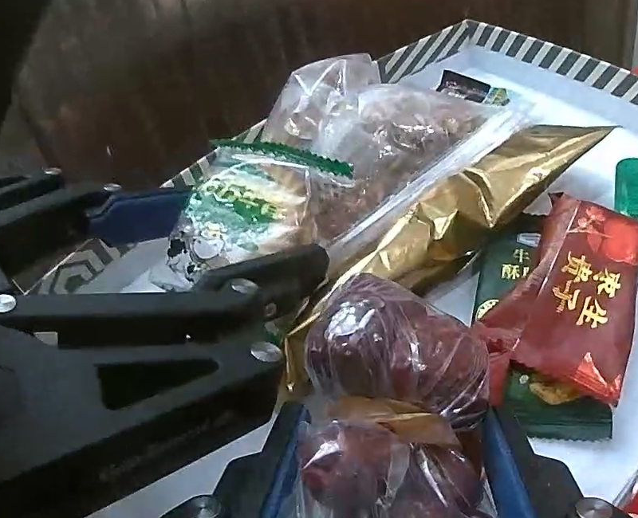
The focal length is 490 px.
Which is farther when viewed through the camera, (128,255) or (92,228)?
(128,255)

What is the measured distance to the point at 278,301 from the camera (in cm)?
13.9

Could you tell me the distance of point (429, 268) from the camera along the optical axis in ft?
0.56

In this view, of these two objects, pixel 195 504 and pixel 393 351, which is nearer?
pixel 195 504

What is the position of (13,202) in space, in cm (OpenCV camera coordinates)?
(-10.4, -2.1, 14.2)

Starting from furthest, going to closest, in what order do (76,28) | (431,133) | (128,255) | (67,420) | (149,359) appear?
(76,28)
(128,255)
(431,133)
(149,359)
(67,420)

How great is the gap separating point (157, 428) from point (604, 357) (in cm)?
12.8

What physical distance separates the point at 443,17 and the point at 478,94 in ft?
0.90

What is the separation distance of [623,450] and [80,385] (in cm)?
15.1

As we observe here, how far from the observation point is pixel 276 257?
14.7 cm

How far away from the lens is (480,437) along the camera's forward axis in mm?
101

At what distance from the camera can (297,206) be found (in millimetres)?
167

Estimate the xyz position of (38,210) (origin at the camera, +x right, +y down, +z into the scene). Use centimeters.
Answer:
(-8.7, -1.6, 13.4)

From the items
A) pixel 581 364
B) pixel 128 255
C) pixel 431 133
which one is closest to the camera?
pixel 581 364

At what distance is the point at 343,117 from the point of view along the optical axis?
194 millimetres

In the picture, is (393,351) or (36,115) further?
(36,115)

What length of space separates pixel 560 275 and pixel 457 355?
0.214 feet

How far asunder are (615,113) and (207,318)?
0.24 m

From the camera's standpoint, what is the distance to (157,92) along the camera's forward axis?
381 mm

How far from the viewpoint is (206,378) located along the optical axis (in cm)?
9.2

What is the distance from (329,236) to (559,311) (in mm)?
83

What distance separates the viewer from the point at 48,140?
0.36m

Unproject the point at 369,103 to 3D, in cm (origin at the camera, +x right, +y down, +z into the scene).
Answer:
(1.9, -6.2, 19.0)
